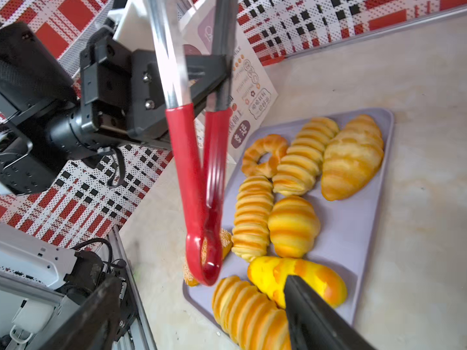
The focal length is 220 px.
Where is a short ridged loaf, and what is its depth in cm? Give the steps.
Location: (248, 315)
Edges: (237, 344), (276, 305)
Apparent size = √((276 - 237)² + (344 - 305)²) = 55 px
Physical size ≈ 6.4 cm
Depth = focal length · physical size / apparent size = 220 · 6.4 / 55 = 25.6 cm
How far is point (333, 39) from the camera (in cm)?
57.6
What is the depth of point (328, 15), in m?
0.54
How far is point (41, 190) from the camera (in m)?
0.25
